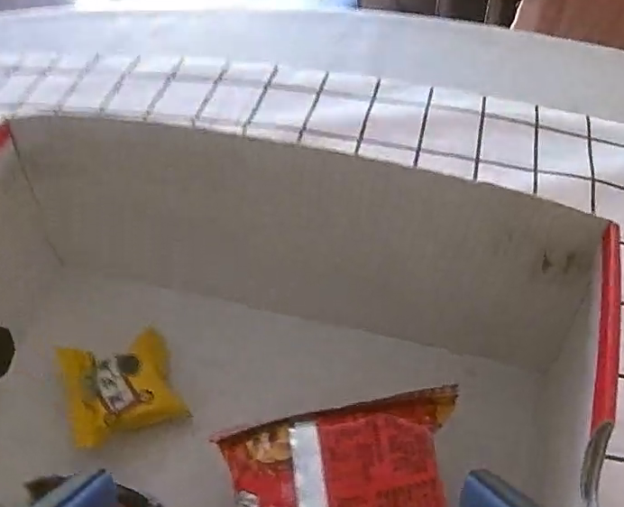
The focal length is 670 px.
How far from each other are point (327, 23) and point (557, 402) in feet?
1.263

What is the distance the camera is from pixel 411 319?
12.82 inches

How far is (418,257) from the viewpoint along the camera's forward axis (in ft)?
0.981

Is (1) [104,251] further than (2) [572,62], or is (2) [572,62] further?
(2) [572,62]

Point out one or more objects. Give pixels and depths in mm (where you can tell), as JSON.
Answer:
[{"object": "open cardboard box", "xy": [305, 213], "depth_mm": 304}, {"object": "dark brown packet", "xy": [129, 506]}, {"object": "yellow packet", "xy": [119, 386], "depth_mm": 298}]

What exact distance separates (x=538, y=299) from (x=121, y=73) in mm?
372

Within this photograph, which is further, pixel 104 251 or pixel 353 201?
pixel 104 251

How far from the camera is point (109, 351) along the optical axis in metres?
0.334

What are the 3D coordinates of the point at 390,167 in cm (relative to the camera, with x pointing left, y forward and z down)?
(-3.2, 27.2, -3.5)

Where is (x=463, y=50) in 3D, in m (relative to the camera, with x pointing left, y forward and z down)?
(-0.121, 0.516, -0.165)

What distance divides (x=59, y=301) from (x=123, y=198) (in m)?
0.074

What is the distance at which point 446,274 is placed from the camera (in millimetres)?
299

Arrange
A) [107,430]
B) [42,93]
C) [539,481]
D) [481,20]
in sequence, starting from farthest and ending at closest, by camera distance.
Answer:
1. [481,20]
2. [42,93]
3. [107,430]
4. [539,481]

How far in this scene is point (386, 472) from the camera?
0.776ft

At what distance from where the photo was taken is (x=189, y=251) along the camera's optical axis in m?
0.341

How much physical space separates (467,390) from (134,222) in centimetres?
18.6

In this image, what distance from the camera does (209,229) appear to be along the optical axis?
12.85 inches

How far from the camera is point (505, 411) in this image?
30.6 cm
